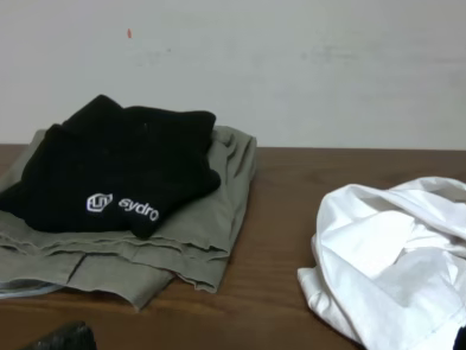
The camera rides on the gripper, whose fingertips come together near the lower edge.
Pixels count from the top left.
jaw tip to the white fabric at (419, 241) distance: 28.5 cm
